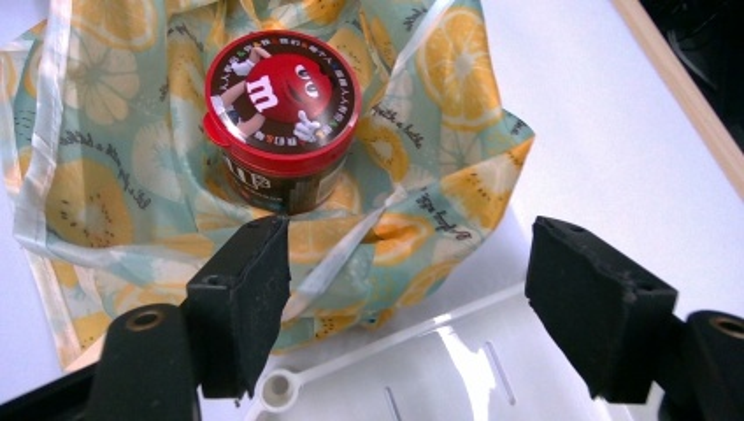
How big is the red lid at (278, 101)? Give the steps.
True size ≈ 6.2 cm
Edges: (205, 81), (354, 122)
Size in the image = √((354 - 205)² + (122 - 81)²) = 155 px
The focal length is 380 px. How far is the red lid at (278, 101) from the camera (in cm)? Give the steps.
Depth = focal length · true size / size in the image = 380 · 6.2 / 155 = 15.2 cm
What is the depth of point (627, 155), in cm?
28.9
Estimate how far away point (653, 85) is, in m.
0.319
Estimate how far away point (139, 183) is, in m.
0.180
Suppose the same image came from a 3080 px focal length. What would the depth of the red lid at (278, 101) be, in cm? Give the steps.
Depth = focal length · true size / size in the image = 3080 · 6.2 / 155 = 123.2 cm
